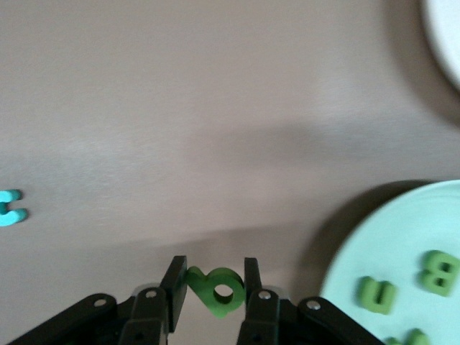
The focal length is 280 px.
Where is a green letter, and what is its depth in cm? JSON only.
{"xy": [438, 277], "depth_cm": 20.7}
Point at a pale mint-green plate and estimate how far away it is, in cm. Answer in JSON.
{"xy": [387, 247], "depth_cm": 20.9}
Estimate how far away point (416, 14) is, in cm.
20.1
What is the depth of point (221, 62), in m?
0.197
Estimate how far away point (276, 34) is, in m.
0.197
